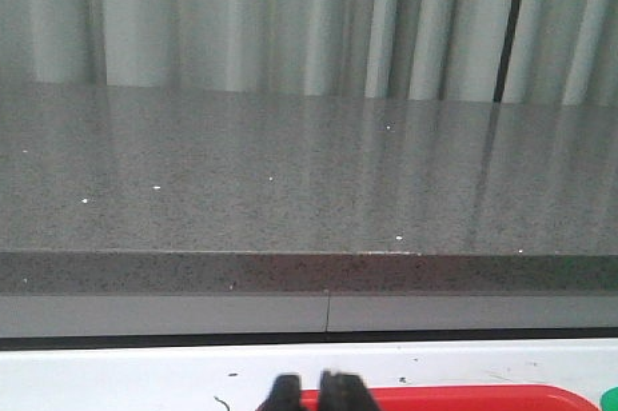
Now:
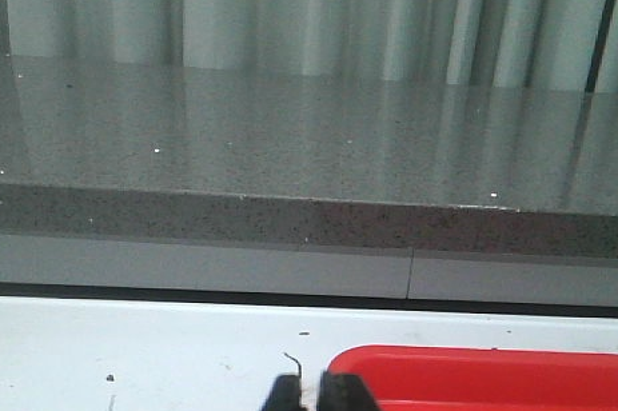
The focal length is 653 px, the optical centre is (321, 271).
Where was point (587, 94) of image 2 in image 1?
[495, 105]
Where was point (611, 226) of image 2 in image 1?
[501, 263]
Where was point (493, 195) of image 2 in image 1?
[399, 238]
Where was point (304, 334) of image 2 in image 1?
[233, 375]
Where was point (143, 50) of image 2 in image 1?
[65, 69]
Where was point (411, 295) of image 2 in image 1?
[330, 328]
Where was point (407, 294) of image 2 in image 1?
[326, 327]
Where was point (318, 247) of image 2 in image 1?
[242, 293]
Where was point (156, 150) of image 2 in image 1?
[84, 200]
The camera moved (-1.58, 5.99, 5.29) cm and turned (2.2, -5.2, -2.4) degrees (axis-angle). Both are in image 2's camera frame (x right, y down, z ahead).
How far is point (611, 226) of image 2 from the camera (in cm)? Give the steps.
Match in image 1: (501, 263)
Lens distortion: small
Corrected for the turn = (501, 263) rotated by (-2.2, 5.2, 2.4) degrees = (566, 297)
Parallax in y = 297 - 226 = 71 px
Pixels from centre = 297 - 271 = 26 px
Depth = (focal length × move down - pixels from centre × move ahead) / parallax = (653 × 5.99 - 26 × 5.29) / 71 = (3911.47 - 137.54) / 71 = 3773.93 / 71 = 53.2 cm
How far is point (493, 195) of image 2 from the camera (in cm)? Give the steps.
Match in image 1: (399, 238)
Lens distortion: small
Corrected for the turn = (399, 238) rotated by (-2.2, 5.2, 2.4) degrees = (461, 267)
Parallax in y = 267 - 195 = 72 px
Pixels from centre = 267 - 271 = -4 px
Depth = (focal length × move down - pixels from centre × move ahead) / parallax = (653 × 5.99 - (-4) × 5.29) / 72 = (3911.47 - (-21.16)) / 72 = 3932.63 / 72 = 54.6 cm
